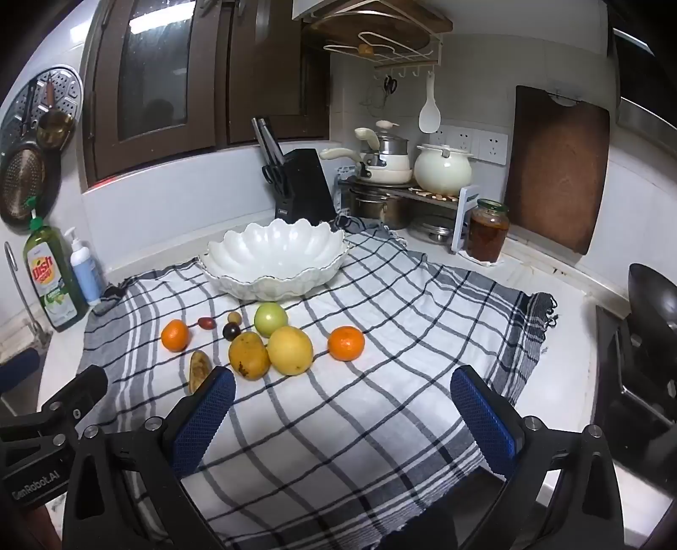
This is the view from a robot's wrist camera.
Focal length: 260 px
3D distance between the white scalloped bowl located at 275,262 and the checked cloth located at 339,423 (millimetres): 376
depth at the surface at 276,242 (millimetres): 577
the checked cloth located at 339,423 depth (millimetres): 251
